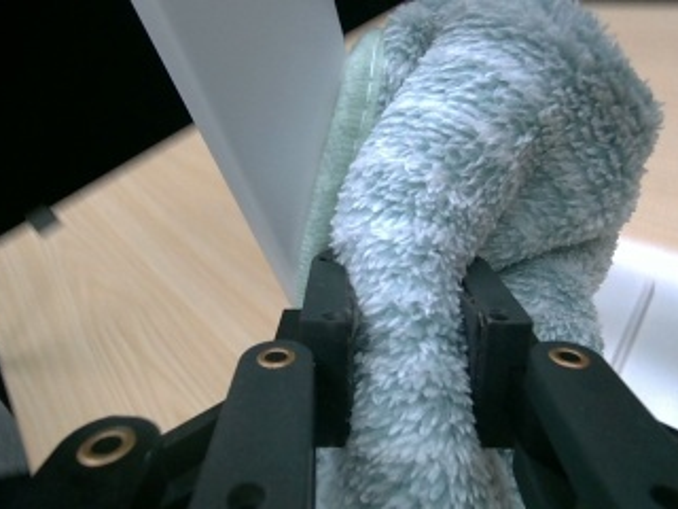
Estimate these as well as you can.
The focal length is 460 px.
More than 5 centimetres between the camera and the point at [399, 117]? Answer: Yep.
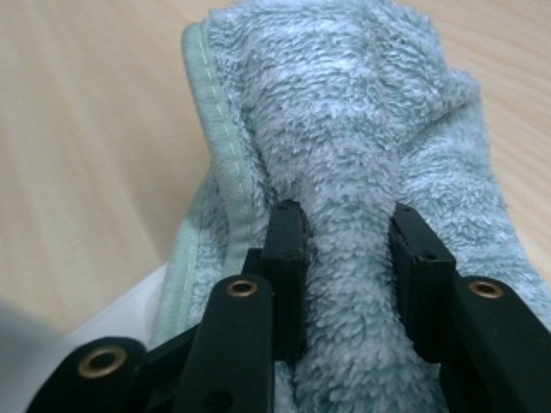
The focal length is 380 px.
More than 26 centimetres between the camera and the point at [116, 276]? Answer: Nope.
